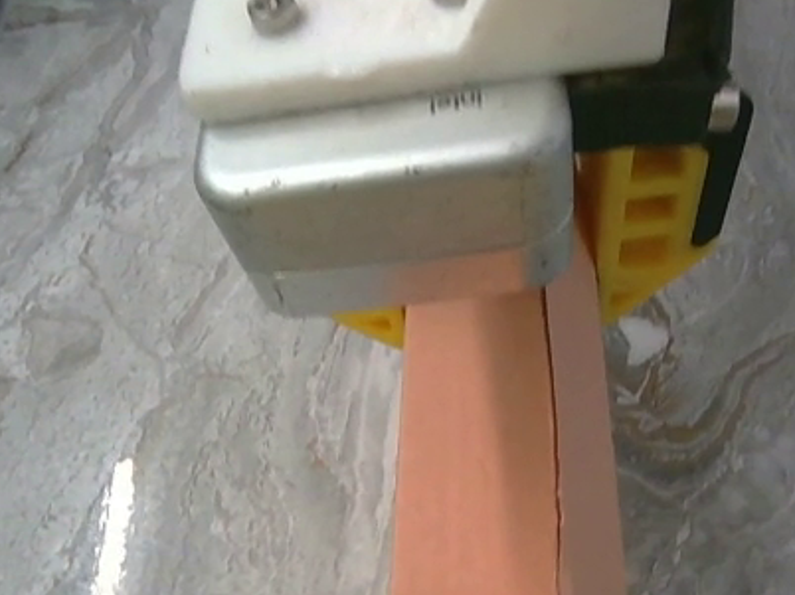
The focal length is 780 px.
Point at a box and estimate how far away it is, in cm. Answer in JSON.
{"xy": [477, 582], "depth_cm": 13.1}
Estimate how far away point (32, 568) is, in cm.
24.5
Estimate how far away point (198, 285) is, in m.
0.31
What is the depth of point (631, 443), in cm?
26.5
